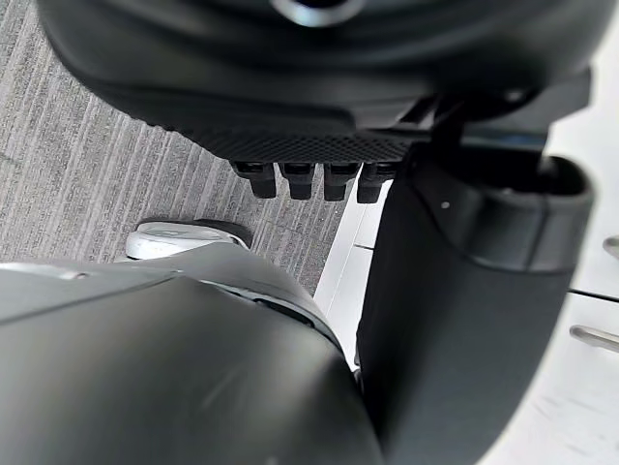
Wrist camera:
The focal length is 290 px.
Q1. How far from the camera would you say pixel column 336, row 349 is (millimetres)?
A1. about 76 millimeters

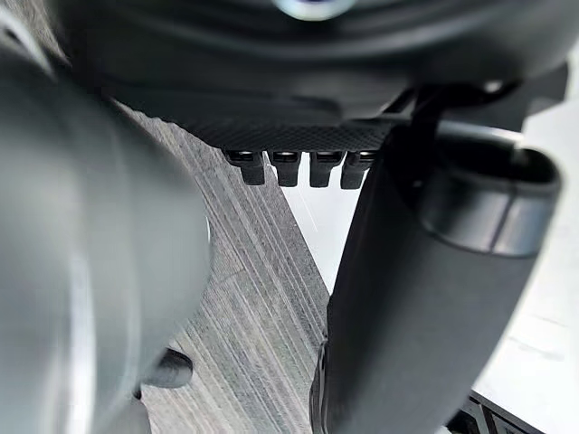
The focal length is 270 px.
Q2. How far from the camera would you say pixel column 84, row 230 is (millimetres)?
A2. about 66 millimeters

